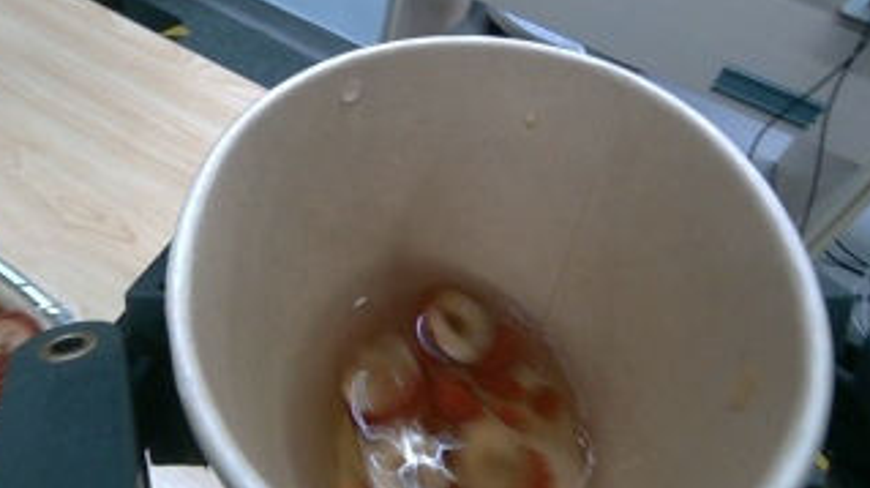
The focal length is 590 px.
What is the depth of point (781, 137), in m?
1.511
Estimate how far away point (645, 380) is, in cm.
9.7
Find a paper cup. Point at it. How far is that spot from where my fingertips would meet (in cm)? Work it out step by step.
Where the fingertips would meet: pixel (451, 219), depth ≈ 11.2 cm
Paper cup: pixel (484, 164), depth ≈ 12.0 cm
Forward = object depth - fingertip depth = 12.0 - 11.2 = 0.8 cm
Right of the fingertips ≈ 0.7 cm
Down from the fingertips ≈ -1.1 cm
Total distance = sqrt(forward^2 + right^2 + down^2) = sqrt(0.8^2 + 0.7^2 + (-1.1)^2) = 1.5 cm
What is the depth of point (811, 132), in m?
1.276
